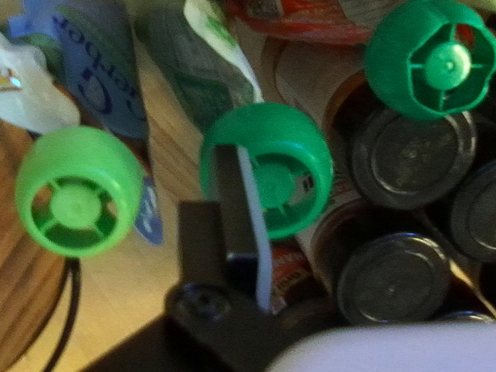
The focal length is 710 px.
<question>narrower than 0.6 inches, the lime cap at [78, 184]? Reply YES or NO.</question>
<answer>NO</answer>
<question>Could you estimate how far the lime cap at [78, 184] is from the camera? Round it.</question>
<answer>17 centimetres</answer>
